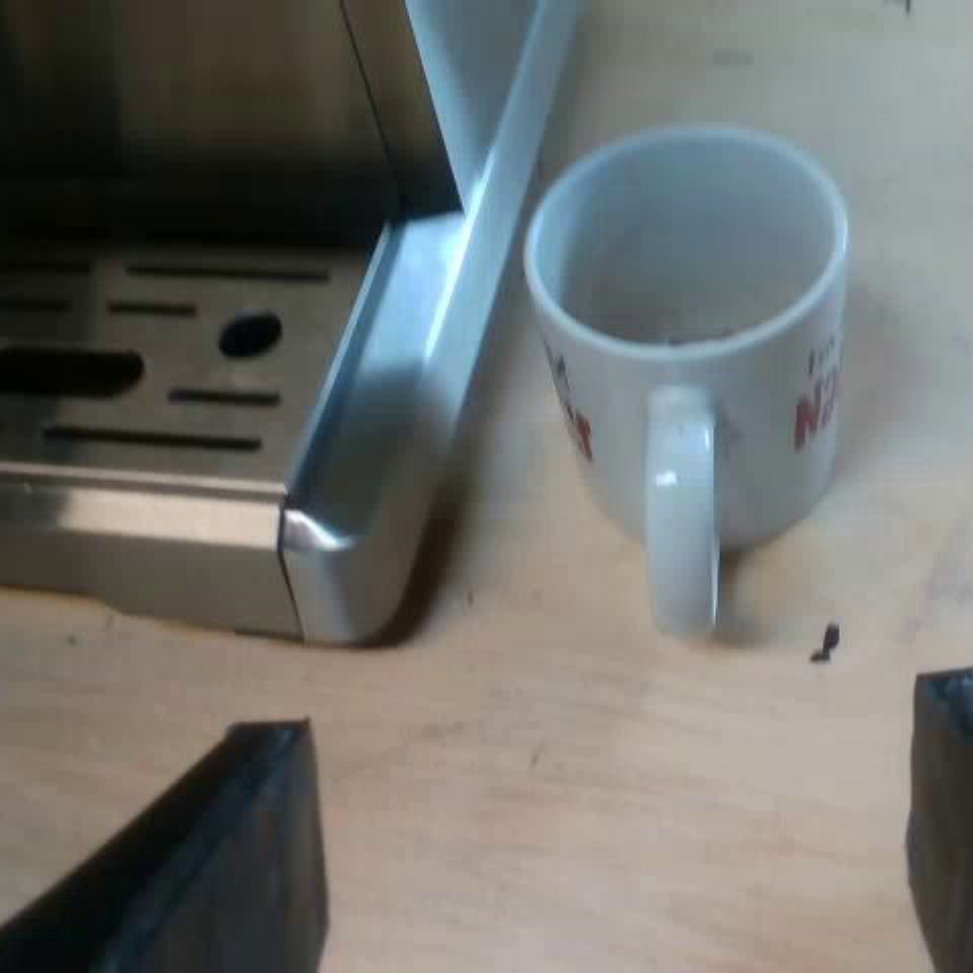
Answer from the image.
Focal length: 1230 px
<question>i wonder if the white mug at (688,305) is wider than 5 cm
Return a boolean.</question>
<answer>True</answer>
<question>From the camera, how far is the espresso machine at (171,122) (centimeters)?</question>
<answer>Approximately 37.9 cm.</answer>
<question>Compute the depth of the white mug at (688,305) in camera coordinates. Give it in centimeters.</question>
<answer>Looks like 37.5 cm.</answer>
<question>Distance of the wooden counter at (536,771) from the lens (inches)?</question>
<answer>Depth: 13.4 in.</answer>
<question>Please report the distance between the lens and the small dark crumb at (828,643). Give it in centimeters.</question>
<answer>35.1 cm, roughly.</answer>
